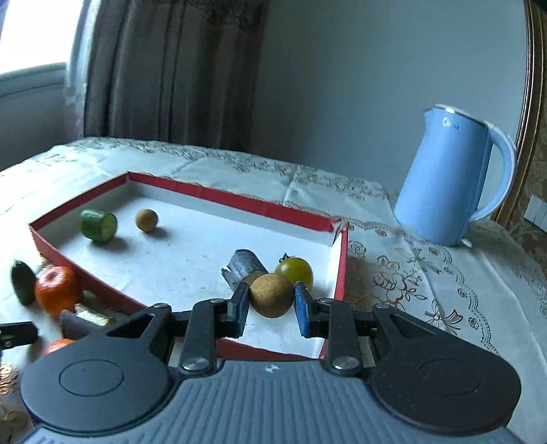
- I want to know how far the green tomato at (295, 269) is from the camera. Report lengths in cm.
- 21.5 cm
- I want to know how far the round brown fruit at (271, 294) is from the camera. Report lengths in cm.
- 12.8 cm
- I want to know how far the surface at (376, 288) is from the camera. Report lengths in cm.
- 25.7 cm
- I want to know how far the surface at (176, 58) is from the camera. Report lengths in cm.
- 79.1 cm
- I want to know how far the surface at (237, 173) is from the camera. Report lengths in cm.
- 49.2 cm
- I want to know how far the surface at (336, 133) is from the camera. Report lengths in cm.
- 109.4 cm
